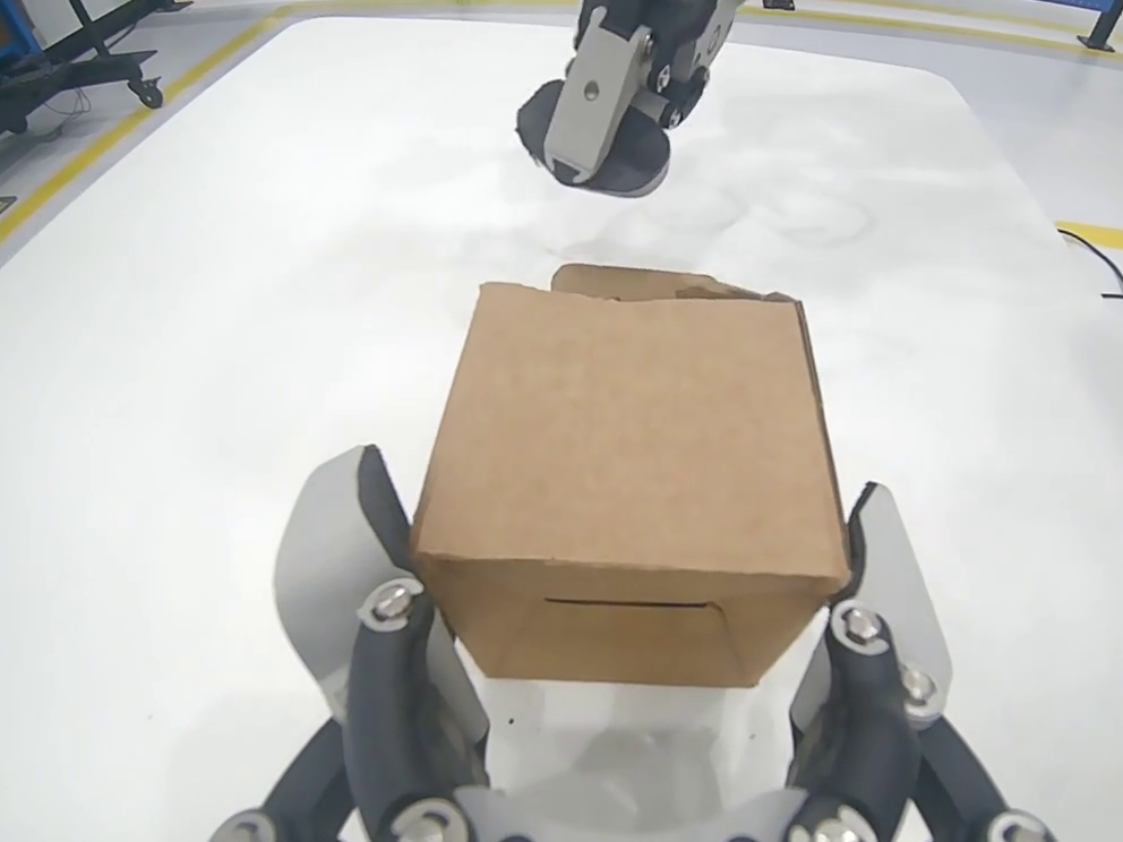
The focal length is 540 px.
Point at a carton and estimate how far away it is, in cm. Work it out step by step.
Pixel: (627, 463)
Edge pixels: (428, 466), (838, 486)
Size in pixels = √((838 - 428)² + (486 - 466)²) = 410 px
Real size ≈ 7.6 cm
Distance from the camera = focal length · real size / size in pixels = 540 · 7.6 / 410 = 10.0 cm
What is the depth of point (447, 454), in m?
0.10
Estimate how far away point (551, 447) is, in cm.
10.1
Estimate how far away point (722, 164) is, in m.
0.34
